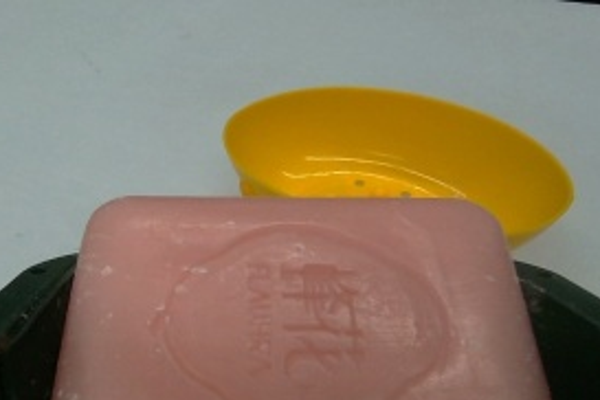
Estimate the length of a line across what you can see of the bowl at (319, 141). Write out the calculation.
Physical size ≈ 12.8 cm
Edge pixels: (228, 124), (571, 190)
Size in the image = √((571 − 228)² + (190 − 124)²) = 349 px
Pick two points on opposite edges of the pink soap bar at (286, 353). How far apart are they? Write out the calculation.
Physical size ≈ 7.2 cm
Edge pixels: (62, 353), (535, 353)
Size in the image = 535 − 62 = 473 px
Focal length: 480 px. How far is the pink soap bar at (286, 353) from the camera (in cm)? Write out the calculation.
Distance from the camera = focal length × physical size ÷ size in the image = 480 × 7.2 ÷ 473 = 7.3 cm
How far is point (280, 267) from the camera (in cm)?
7.7
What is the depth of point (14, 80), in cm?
34.6
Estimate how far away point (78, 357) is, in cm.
7.1
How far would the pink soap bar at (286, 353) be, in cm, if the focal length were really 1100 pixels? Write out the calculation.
Distance from the camera = focal length × physical size ÷ size in the image = 1100 × 7.2 ÷ 473 = 16.7 cm
